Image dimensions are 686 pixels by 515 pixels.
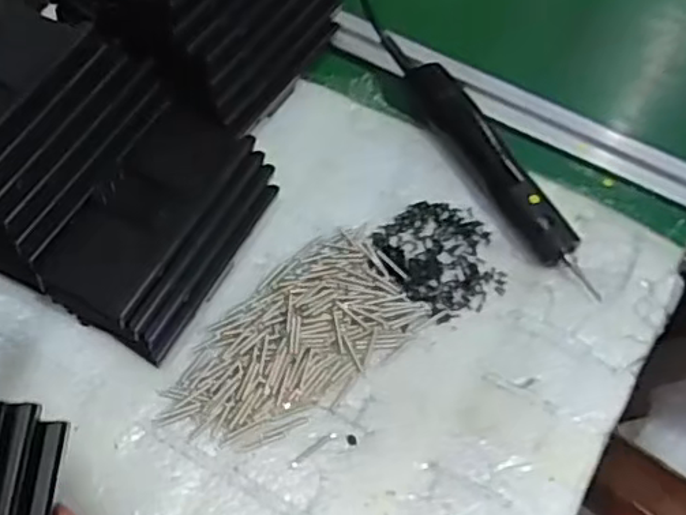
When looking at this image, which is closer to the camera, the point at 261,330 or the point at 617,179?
the point at 261,330

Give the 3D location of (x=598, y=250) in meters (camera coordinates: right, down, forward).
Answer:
(0.196, -0.005, 0.596)

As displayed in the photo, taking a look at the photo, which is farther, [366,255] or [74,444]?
[366,255]

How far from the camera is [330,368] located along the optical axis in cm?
55.0

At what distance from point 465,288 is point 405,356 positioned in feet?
0.241

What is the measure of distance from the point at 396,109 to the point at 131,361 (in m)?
0.316

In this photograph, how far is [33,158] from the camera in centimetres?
51.4

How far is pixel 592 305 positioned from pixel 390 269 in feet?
0.499

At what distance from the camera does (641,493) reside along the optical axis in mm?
1105

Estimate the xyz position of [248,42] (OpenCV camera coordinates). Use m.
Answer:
(-0.075, -0.170, 0.605)

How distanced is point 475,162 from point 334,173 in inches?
4.54

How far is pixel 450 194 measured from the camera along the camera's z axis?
62.8cm

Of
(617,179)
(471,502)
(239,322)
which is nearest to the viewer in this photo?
(471,502)

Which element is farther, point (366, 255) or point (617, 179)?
point (617, 179)

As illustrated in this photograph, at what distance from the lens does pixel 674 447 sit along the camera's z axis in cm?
104.0

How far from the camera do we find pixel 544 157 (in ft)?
2.156

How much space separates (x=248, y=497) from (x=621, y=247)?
1.129 ft

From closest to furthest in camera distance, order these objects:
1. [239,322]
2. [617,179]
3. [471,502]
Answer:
[471,502], [239,322], [617,179]

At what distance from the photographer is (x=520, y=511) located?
1.669ft

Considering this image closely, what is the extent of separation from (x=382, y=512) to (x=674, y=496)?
0.708 metres

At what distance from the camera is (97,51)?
54.6cm

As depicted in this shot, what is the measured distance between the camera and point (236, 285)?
23.05 inches

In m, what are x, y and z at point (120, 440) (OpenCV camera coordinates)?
(-0.158, 0.130, 0.524)
